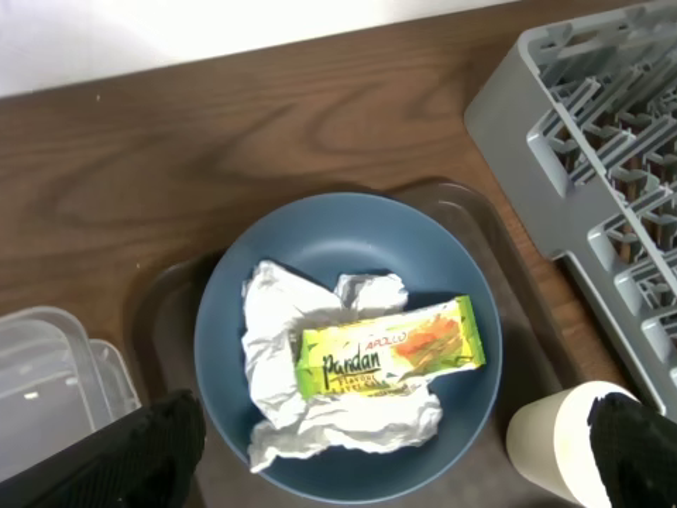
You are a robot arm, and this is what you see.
For the yellow-green snack wrapper to reach the round dark blue dish located at [339, 233], which vertical direction in the image does it need to move?
up
Is the yellow-green snack wrapper less than 9 cm wide?
Yep.
